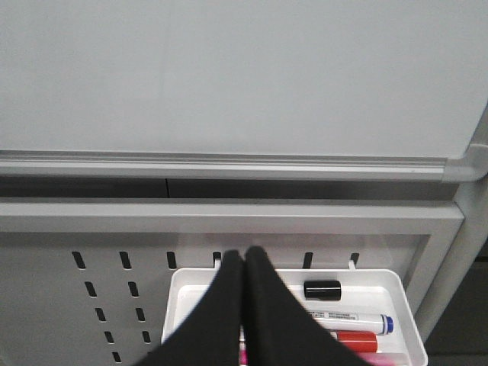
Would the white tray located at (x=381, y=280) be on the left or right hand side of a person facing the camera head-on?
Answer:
Left
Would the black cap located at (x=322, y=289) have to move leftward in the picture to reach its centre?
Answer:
Yes
